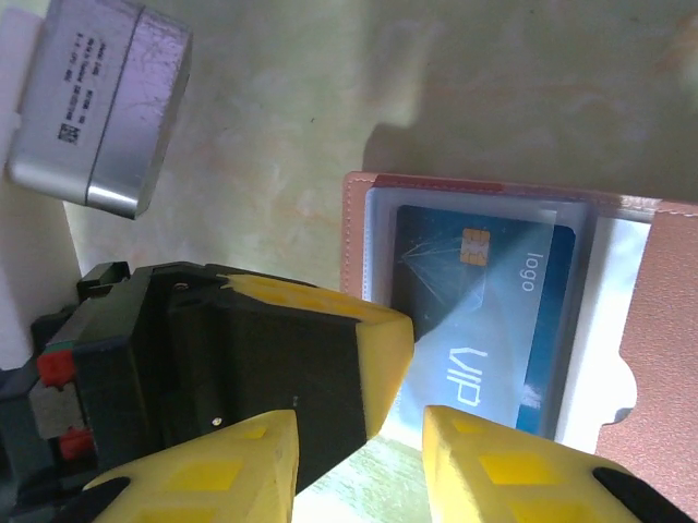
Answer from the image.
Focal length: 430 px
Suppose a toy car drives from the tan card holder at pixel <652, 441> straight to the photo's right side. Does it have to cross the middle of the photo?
no
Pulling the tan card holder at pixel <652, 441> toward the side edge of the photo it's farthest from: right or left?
left
